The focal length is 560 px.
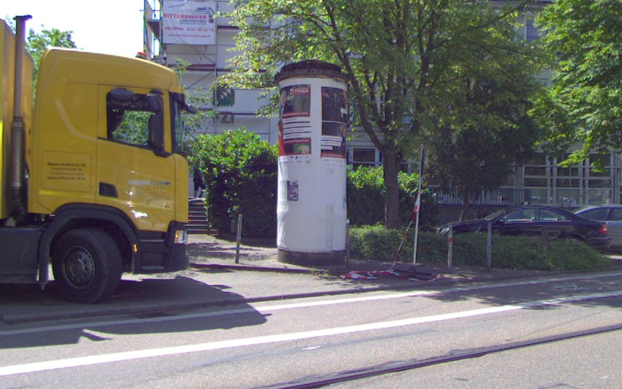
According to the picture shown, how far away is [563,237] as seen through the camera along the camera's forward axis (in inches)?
560

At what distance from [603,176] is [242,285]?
28645mm

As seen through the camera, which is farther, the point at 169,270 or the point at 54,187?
the point at 169,270

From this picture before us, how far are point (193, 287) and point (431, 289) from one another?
12.9 feet

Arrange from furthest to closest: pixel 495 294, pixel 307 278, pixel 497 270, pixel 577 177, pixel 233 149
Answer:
pixel 577 177
pixel 233 149
pixel 497 270
pixel 307 278
pixel 495 294

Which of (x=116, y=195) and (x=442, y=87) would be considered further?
(x=442, y=87)

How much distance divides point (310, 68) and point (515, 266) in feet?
20.0

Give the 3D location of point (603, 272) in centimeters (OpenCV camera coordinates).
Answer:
(618, 157, 1215)

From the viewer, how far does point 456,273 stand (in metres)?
11.3

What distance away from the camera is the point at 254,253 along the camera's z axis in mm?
13220

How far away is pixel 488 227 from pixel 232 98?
1631 centimetres

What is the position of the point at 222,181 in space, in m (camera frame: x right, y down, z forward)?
(-2.89, -0.43, 18.22)

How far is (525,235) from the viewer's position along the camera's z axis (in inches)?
543

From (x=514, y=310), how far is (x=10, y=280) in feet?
25.4

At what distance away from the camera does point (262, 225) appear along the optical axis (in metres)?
17.2

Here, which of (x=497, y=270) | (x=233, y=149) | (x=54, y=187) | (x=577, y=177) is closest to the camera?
(x=54, y=187)

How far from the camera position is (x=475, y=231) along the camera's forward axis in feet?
46.7

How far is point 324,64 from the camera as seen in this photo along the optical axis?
39.7 ft

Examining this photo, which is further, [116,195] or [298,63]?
[298,63]

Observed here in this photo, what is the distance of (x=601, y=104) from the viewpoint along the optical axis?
1909 centimetres

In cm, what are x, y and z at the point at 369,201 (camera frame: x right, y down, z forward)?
(197, 24, 1923)

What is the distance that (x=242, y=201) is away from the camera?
55.0ft

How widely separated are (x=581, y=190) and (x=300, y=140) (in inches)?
962
